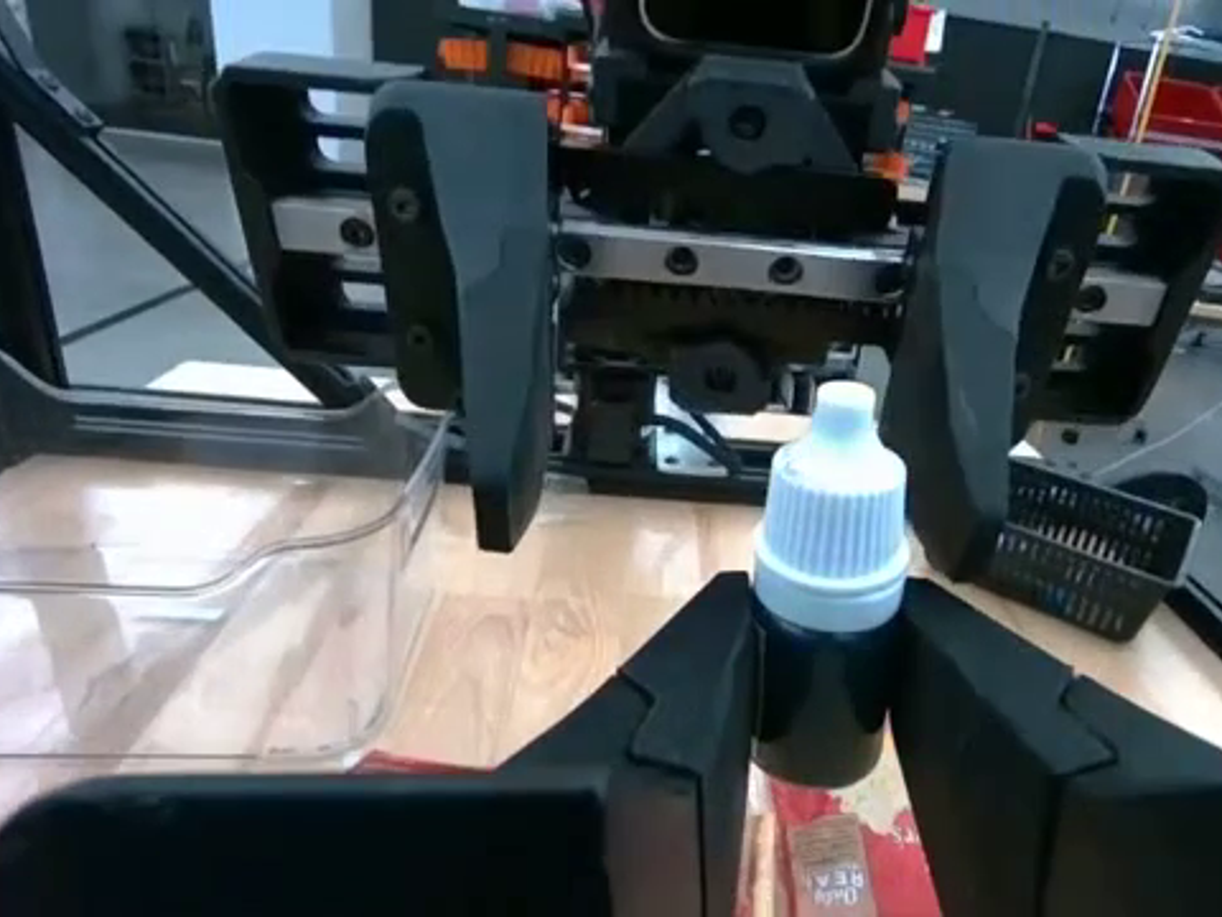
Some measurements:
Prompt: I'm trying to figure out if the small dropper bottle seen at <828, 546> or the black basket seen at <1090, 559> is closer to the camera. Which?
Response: The small dropper bottle

